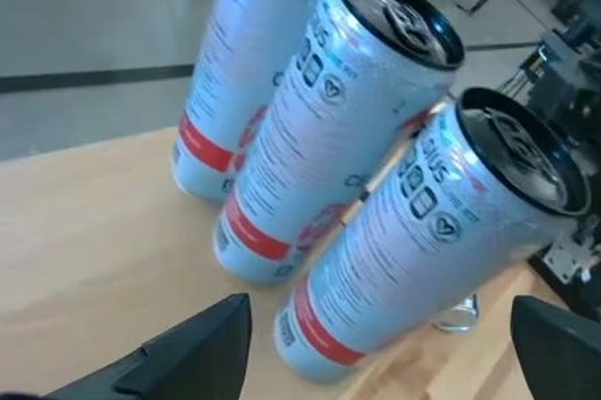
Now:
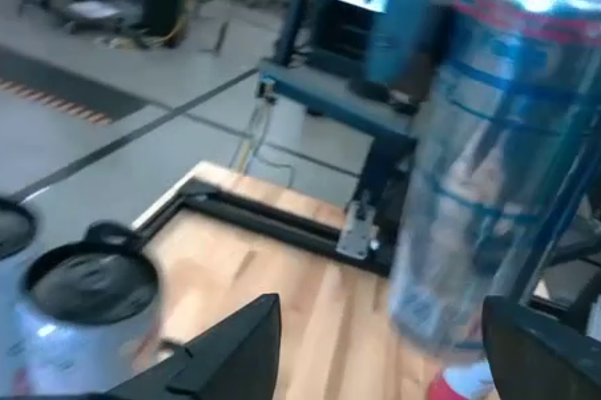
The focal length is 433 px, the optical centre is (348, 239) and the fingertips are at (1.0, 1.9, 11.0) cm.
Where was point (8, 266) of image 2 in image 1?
[431, 81]
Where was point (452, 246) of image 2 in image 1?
out of view
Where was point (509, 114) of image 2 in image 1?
out of view
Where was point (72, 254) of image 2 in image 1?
[497, 104]
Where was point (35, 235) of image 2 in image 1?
[459, 64]
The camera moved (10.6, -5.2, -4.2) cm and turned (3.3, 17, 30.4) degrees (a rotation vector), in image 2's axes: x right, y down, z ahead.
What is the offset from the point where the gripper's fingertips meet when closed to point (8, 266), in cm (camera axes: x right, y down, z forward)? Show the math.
Match in image 1: (431, 81)
Lens distortion: small
Corrected for the turn = (431, 81) rotated by (-3.3, -17, -30.4) degrees = (222, 119)
Disparity in x = 222 - 8 = 214 px
Pixels from centre = 222 - 348 = -126 px
Depth = (focal length · move right - pixels from centre · move ahead) / disparity = (433 · 10.6 - (-126) · (-4.2)) / 214 = (4589.8 - 529.2) / 214 = 4060.6 / 214 = 19.0 cm
Right of the camera ≈ -15.1 cm
Down from the camera ≈ 1.2 cm
From the fingertips = (right, down, depth) - fingertips = (-15.1, 1.2, 19.0) - (1.0, 1.9, 11.0) = (-16.1, -0.7, 8.0) cm
If I closed now, would that point be between the fingertips? no
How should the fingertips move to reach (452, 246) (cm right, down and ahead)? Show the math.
Match in image 1: out of view, so can't triangulate
Estimated depth ≈ 13.8 cm
Right of the camera = (x - centre x) · depth / focal length = (452 - 348) · 13.8 / 433 = 3.3 cm
Down from the camera = (y - centre y) · depth / focal length = (246 - 239) · 13.8 / 433 = 0.2 cm
From the fingertips = (right, down, depth) - fingertips = (3.3, 0.2, 13.8) - (1.0, 1.9, 11.0) = (2.3, -1.7, 2.8) cm
If I closed now, would that point be between the fingertips? no
